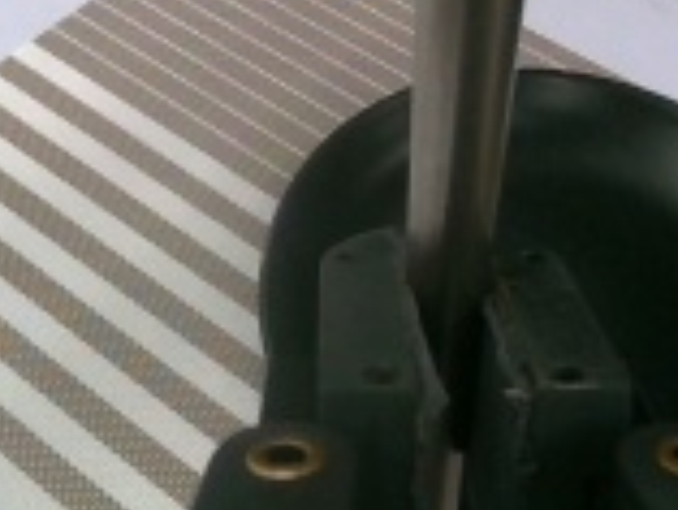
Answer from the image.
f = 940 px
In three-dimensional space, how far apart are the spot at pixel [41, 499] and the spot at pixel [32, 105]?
16.9 cm
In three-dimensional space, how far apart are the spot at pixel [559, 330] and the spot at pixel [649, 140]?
31.6 cm
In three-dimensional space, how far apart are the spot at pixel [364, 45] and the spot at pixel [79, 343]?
18.5 cm
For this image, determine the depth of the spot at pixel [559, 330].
7.3 cm
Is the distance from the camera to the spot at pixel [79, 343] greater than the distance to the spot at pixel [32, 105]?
No
